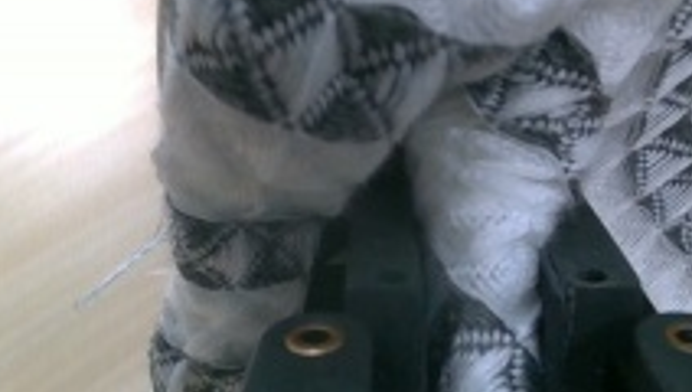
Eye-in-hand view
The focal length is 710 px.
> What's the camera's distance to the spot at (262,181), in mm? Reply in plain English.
The camera is separated from the spot at (262,181) by 89 millimetres.
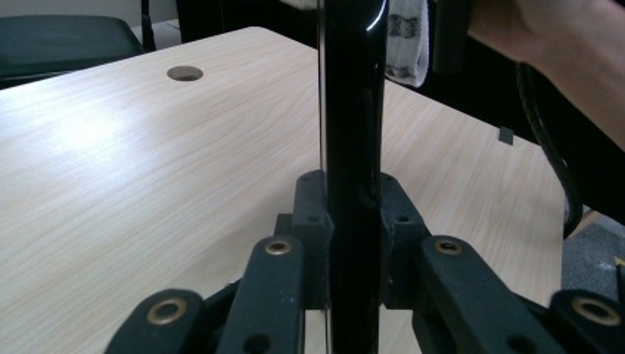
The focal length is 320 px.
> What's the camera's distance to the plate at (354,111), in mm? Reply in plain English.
The camera is separated from the plate at (354,111) by 77 millimetres.
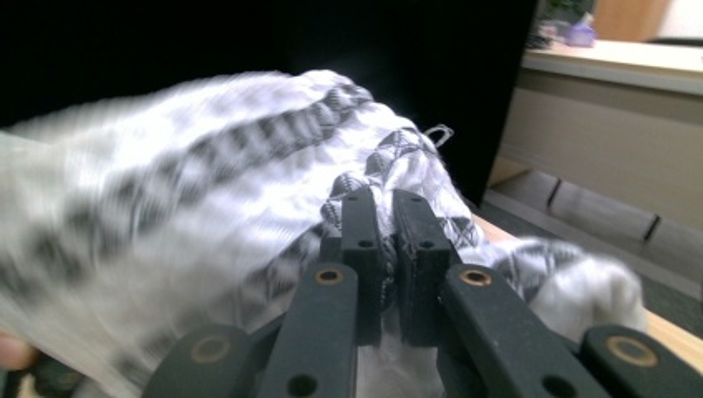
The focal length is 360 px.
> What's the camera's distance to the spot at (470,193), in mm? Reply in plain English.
The camera is separated from the spot at (470,193) by 1439 millimetres.
